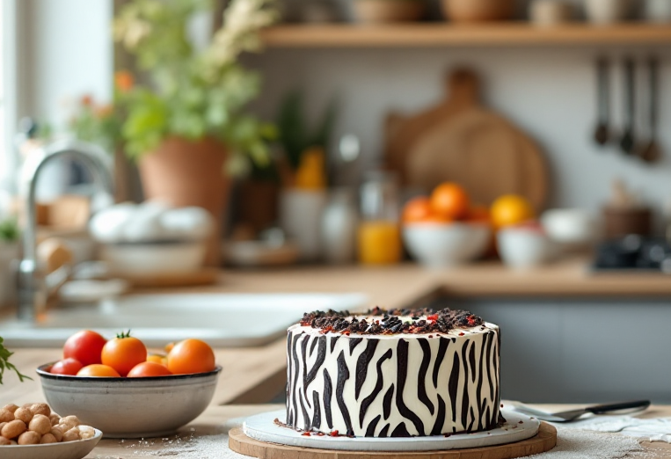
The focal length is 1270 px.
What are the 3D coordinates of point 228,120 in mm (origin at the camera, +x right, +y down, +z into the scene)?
(-285, -291, 3382)

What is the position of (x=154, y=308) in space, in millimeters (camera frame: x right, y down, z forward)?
(-408, 177, 2866)

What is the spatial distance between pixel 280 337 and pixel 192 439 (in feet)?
2.95

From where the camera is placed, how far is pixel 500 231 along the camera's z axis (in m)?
3.64

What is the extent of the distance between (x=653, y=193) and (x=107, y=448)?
2975 millimetres

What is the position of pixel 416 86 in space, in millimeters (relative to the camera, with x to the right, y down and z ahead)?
(262, -462, 4107)

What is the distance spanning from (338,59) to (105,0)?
3.03ft

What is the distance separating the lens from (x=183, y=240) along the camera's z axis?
3157 millimetres

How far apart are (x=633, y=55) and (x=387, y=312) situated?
9.11 ft

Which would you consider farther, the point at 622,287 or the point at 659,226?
the point at 659,226

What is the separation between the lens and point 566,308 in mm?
3181

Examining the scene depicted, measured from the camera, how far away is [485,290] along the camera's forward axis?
321 cm

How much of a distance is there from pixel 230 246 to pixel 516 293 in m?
0.91

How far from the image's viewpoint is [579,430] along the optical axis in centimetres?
142

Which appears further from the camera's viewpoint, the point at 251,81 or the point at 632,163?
the point at 632,163

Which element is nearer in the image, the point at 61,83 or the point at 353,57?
the point at 61,83

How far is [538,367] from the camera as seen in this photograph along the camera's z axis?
3.18 m

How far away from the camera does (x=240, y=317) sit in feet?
9.27

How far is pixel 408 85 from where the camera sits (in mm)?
4112

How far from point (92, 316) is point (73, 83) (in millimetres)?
1001

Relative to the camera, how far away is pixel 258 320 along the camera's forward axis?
2.78 meters
